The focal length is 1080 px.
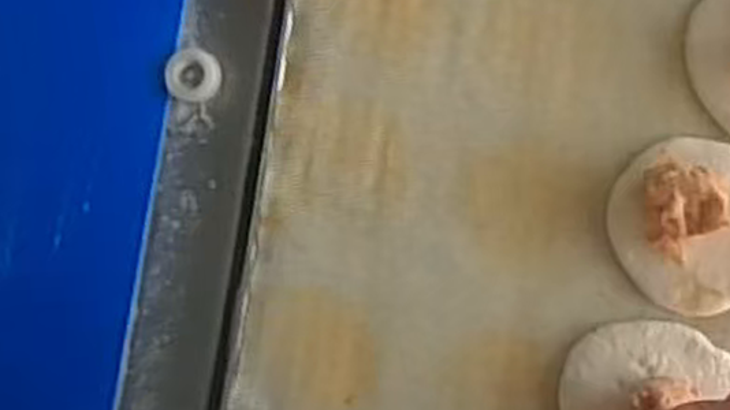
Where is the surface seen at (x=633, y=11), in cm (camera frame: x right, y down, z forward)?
(14.5, -10.4, 57.1)

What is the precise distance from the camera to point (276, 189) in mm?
615

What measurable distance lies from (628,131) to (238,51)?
233 mm

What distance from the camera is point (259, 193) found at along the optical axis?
61.7 cm

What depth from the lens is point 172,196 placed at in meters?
0.646

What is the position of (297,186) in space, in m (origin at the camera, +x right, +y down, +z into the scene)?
(-0.037, -0.010, 0.613)

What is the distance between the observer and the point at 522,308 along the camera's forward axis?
0.585m

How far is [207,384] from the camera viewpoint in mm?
644

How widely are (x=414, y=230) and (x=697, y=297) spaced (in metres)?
0.158

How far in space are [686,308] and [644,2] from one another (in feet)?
0.543

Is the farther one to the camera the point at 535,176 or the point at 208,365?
the point at 208,365

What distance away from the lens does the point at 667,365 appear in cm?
55.4

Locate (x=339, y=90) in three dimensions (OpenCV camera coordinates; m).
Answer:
(-0.013, -0.064, 0.612)

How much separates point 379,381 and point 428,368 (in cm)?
2.9

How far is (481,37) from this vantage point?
1.948 ft

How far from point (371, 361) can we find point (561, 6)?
22.3cm

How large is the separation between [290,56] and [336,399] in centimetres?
19.5

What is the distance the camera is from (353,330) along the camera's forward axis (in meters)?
0.608

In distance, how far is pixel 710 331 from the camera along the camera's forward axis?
56.0cm
